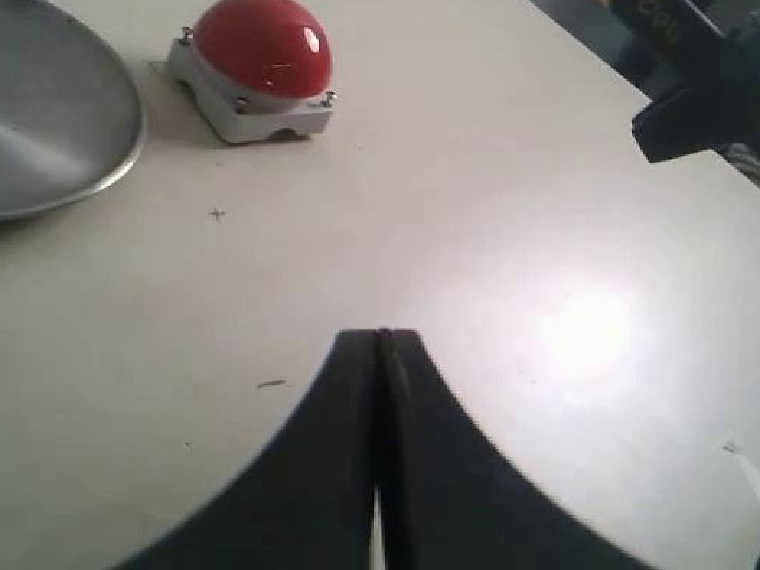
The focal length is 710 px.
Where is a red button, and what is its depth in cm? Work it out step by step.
Position in the image: (257, 36)
Edge pixels: (206, 12), (330, 74)
Apparent span = √((330 - 206)² + (74 - 12)²) = 139 px
Real span ≈ 8.5 cm
Distance = focal length · real span / apparent span = 710 · 8.5 / 139 = 43.4 cm
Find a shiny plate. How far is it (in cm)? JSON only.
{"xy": [29, 116], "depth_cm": 37.3}
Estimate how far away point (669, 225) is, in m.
0.668
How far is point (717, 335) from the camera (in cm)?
55.7
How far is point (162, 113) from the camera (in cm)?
43.2
